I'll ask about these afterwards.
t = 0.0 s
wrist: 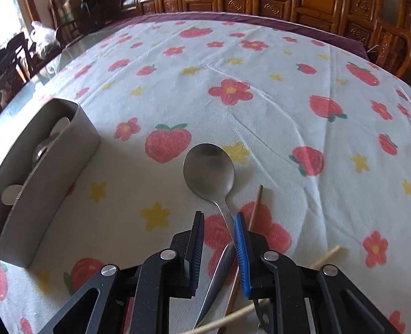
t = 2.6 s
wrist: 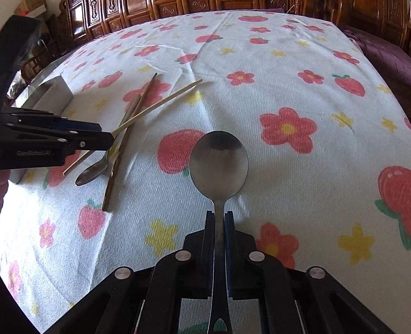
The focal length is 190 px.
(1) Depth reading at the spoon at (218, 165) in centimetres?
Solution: Roughly 13.9 cm.
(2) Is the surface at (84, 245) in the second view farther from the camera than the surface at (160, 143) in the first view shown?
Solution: No.
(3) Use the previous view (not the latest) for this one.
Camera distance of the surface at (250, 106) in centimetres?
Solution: Roughly 21.4 cm.
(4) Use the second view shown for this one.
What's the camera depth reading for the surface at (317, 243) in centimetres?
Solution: Roughly 10.8 cm.
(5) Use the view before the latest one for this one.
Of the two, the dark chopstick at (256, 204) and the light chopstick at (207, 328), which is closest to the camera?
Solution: The light chopstick.
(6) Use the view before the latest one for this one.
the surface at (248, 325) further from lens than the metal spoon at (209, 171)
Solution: No.
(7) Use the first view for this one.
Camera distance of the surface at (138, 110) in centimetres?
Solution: Roughly 23.4 cm.
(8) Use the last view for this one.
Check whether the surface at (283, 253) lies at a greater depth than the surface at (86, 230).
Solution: No.
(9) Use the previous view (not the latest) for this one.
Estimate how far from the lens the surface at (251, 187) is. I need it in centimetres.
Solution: Roughly 16.1 cm.
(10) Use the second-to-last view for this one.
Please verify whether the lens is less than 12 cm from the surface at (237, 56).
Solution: No.
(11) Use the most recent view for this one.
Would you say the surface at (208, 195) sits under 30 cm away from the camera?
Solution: Yes.
